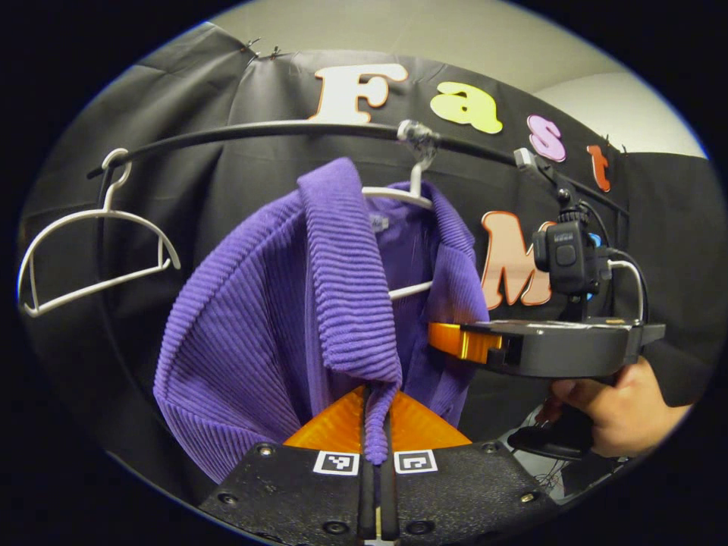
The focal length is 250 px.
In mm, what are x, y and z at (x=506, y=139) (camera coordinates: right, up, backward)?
(410, 449, -513)

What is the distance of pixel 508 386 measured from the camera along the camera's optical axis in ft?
1.958

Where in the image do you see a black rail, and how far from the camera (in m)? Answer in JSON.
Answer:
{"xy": [253, 130], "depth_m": 0.166}

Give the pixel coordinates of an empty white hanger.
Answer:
[89,258]

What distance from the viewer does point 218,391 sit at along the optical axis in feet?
0.310

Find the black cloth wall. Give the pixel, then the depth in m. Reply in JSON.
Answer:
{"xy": [193, 189], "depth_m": 0.427}

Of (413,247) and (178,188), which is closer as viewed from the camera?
(413,247)

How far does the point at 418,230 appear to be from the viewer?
0.227 m

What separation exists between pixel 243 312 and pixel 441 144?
0.759 feet

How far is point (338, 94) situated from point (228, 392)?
2.423ft

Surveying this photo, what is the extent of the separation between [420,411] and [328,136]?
0.629 m

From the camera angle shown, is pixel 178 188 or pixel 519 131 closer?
pixel 178 188

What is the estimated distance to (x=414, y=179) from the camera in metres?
0.205

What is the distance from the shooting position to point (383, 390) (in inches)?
4.38

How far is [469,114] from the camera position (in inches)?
19.72

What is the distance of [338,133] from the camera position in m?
0.181

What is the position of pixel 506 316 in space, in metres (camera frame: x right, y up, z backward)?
(0.397, -0.138, -0.581)

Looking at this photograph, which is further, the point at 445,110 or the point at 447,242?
the point at 445,110

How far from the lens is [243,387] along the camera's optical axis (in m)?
0.101

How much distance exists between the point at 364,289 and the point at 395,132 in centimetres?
17.4
